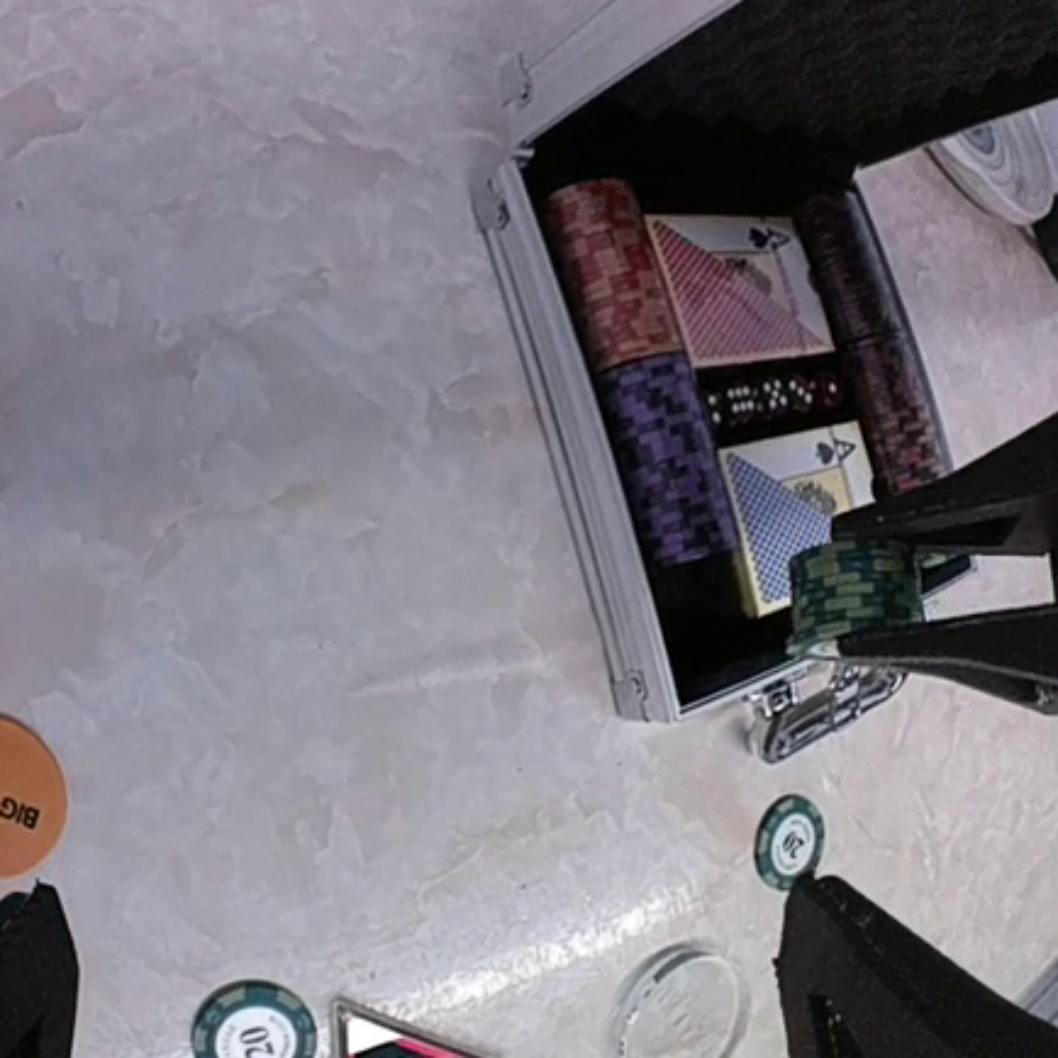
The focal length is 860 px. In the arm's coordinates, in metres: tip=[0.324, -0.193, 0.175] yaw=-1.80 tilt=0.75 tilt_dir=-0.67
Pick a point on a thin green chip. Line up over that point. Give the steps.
Thin green chip: at (254, 1029)
Going straight down, the gripper lands at: (215, 800)
Error right in the image ≈ 0.009 m
Error up in the image ≈ -0.076 m
Image right, in the arm's axes = (cos(yaw), sin(yaw)) = (cos(-1.80), sin(-1.80)) = (-0.227, -0.974)
Image up, in the arm's axes = (-sin(yaw), cos(yaw)) = (0.974, -0.227)
Move = error right × image right + error up × image up = 0.009 × (-0.227, -0.974) + (-0.076) × (0.974, -0.227) = (-0.076, 0.008) m
New position = tip + move = (0.324, -0.193) + (-0.076, 0.008) = (0.248, -0.185) m
Distance to move = √((-0.076)² + 0.008²) = 0.076 m
Already lined up (within 0.02 m)? 0.076 ≥ 0.02, so no
